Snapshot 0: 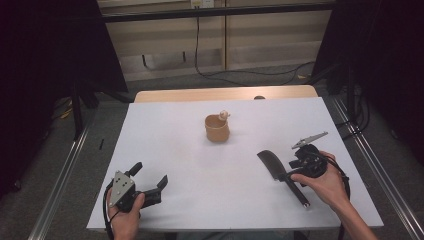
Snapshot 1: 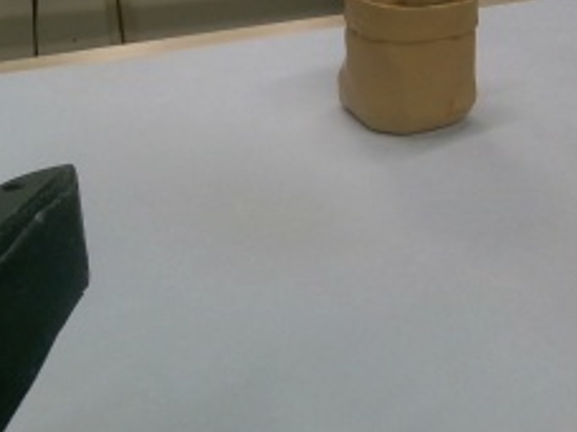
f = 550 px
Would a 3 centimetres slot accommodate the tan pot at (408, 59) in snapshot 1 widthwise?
No.
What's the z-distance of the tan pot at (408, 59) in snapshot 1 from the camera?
31.0 centimetres.
